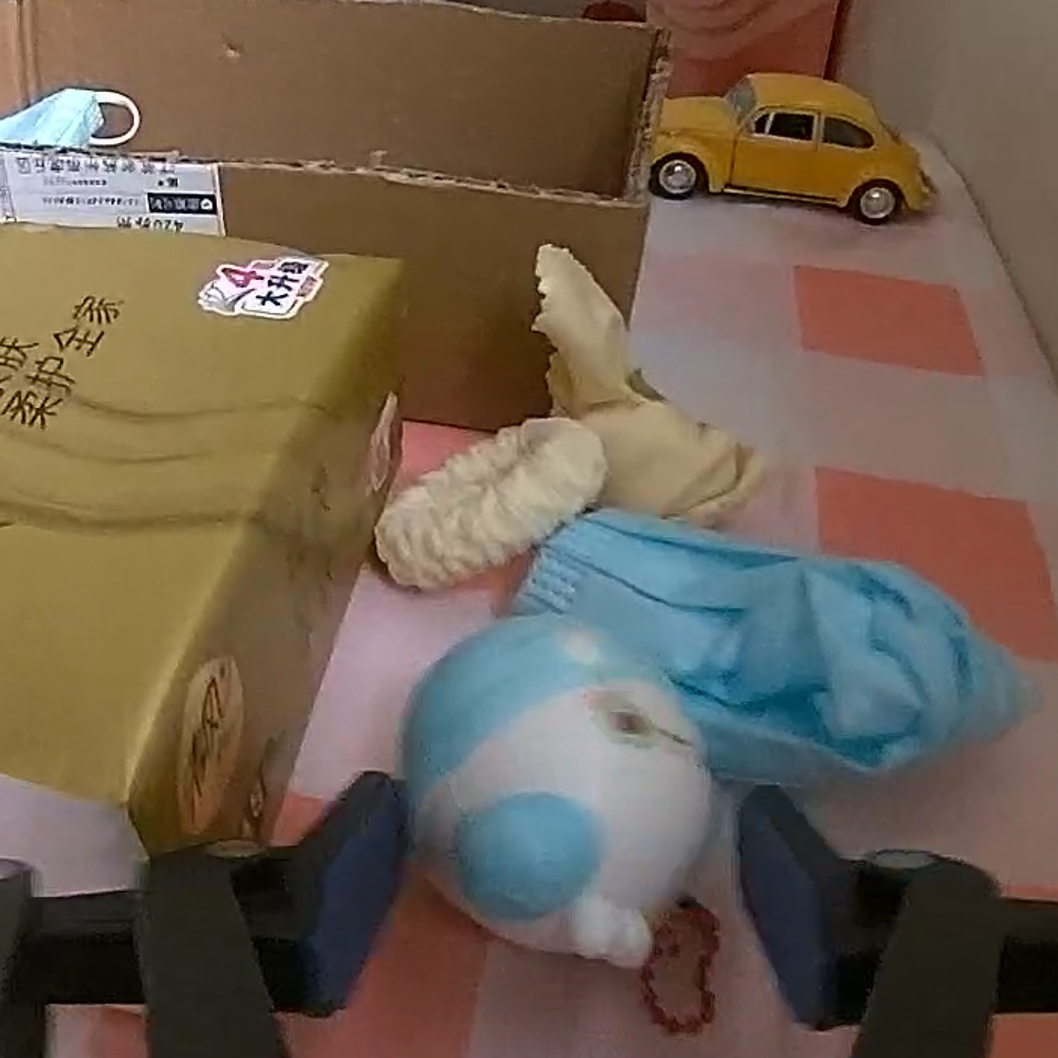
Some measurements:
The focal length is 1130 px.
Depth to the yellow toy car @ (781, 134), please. Approximately 14.9 inches.
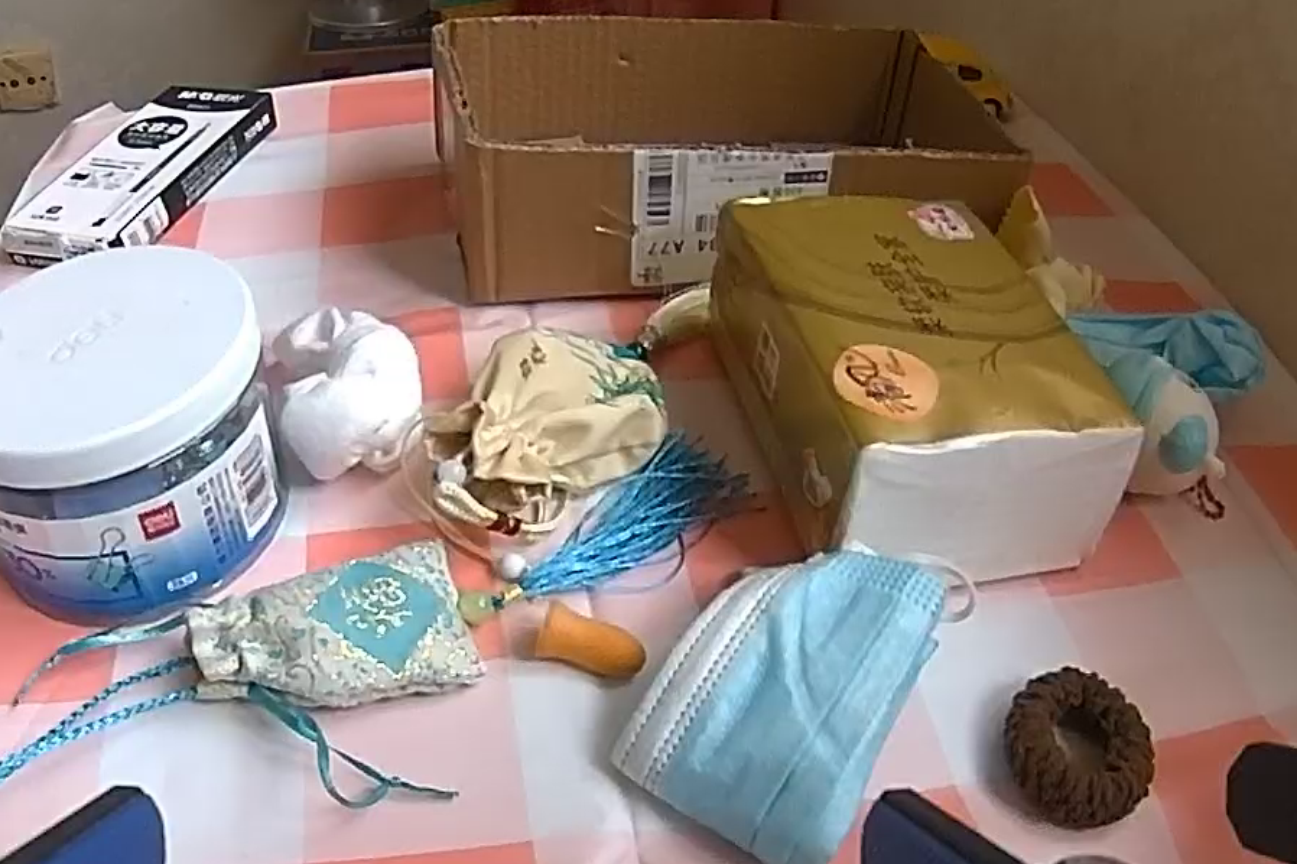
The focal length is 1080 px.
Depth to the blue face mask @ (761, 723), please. Approximately 9.6 inches.
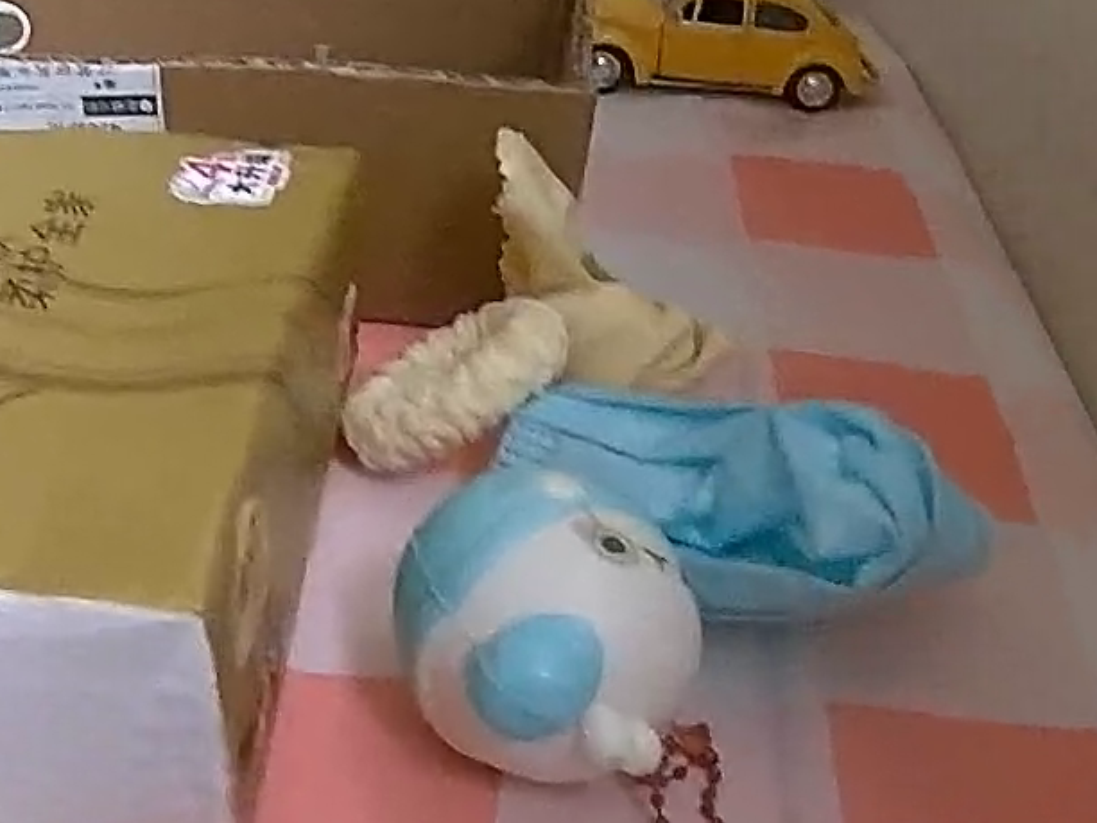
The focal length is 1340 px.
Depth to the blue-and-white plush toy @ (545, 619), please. Approximately 7.3 inches.
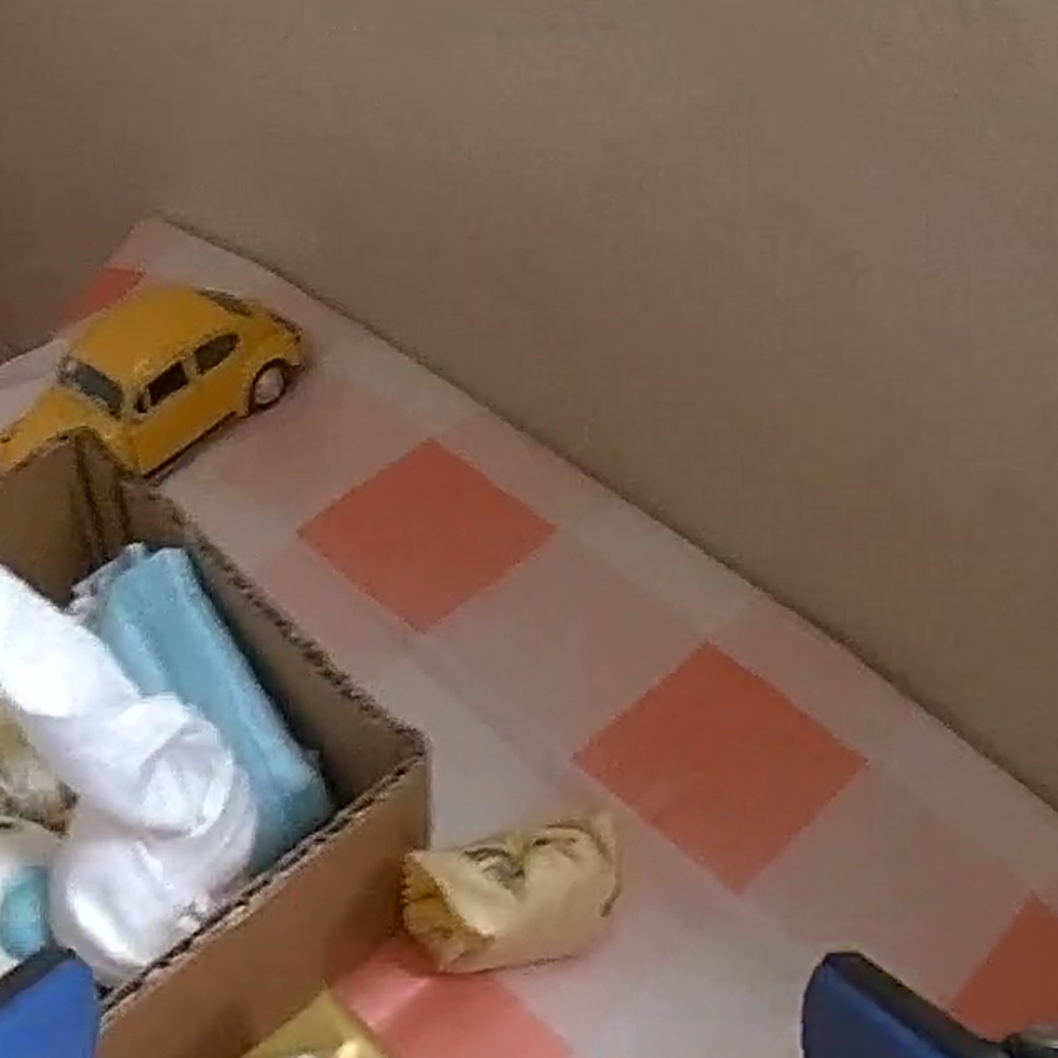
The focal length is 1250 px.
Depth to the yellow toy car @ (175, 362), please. Approximately 14.5 inches.
